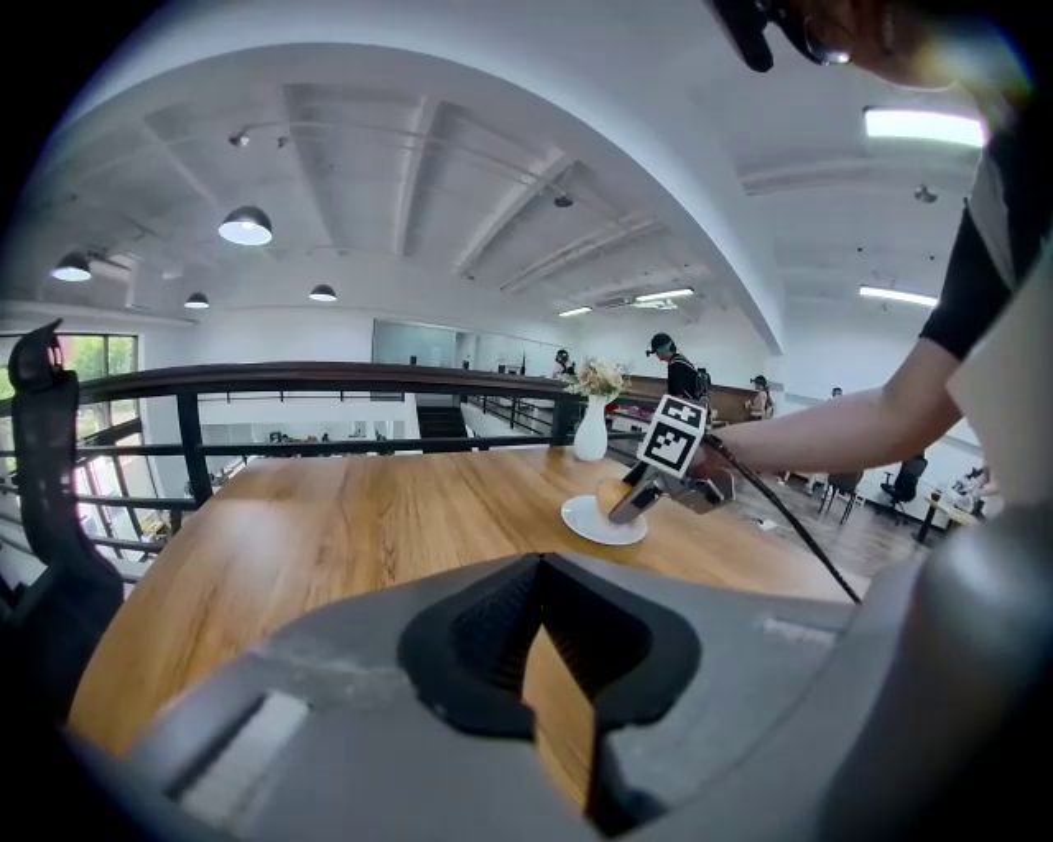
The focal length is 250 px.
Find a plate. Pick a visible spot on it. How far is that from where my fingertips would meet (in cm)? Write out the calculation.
Where the fingertips would meet: at (547, 538), depth ≈ 11.0 cm
Plate: at (579, 513), depth ≈ 43.1 cm
Ahead = object depth − fingertip depth = 43.1 − 11.0 = 32.1 cm
Right of the fingertips ≈ 8.1 cm
Down from the fingertips ≈ 11.0 cm
Total distance = √(ahead² + right² + down²) = √(32.1² + 8.1² + 11.0²) = 34.9 cm
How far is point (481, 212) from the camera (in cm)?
343.4
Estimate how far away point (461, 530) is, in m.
0.355
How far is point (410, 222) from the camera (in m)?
3.669
